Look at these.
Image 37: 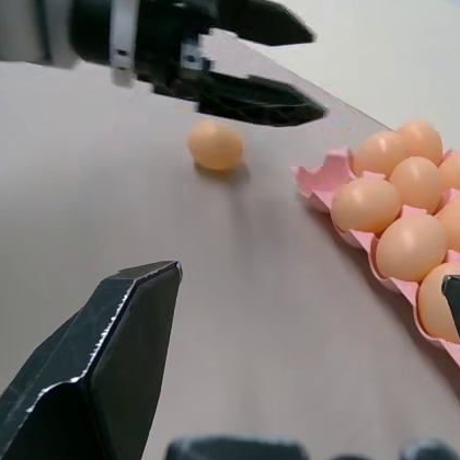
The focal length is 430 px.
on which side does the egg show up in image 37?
right
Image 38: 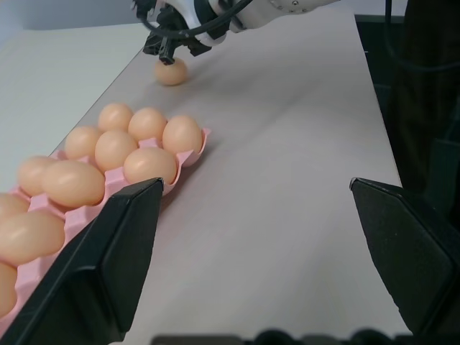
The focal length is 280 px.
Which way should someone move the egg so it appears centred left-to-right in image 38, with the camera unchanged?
right
